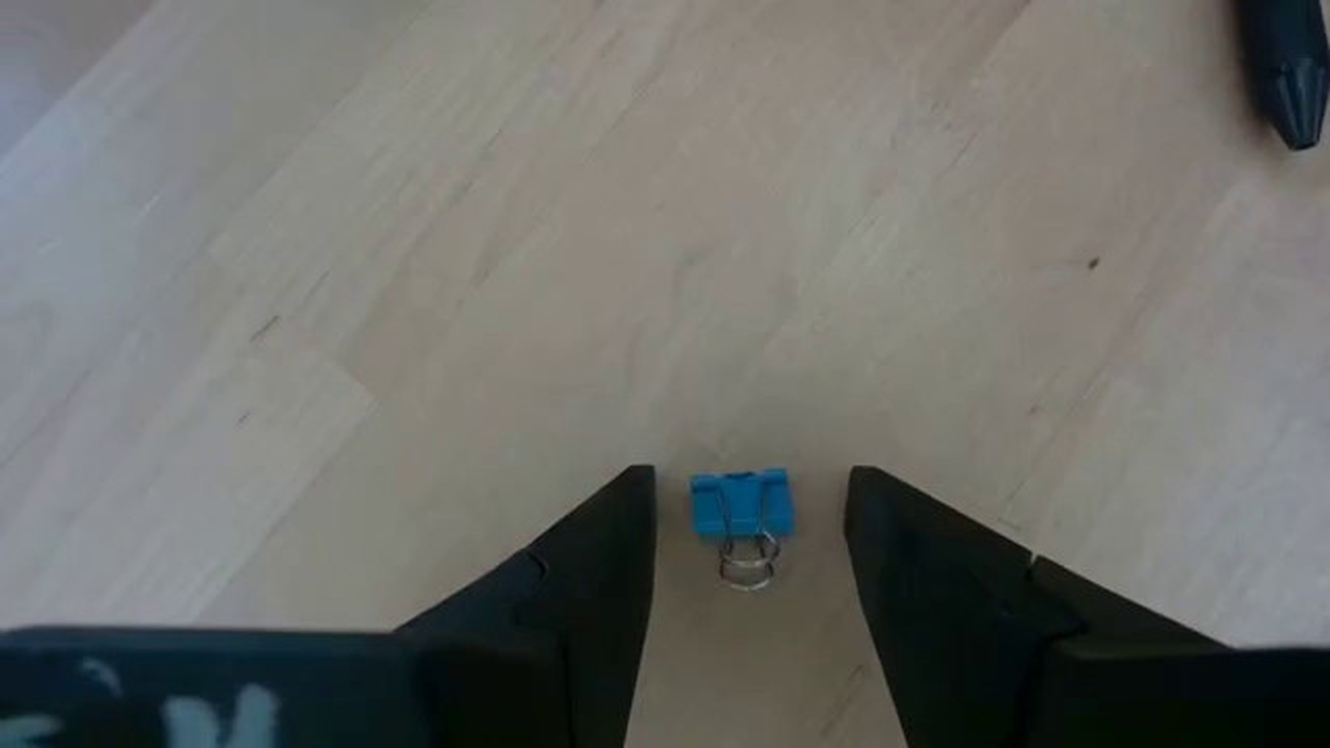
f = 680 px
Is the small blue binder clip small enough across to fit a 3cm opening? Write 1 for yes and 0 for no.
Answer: 1
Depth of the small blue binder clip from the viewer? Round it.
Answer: roughly 10cm
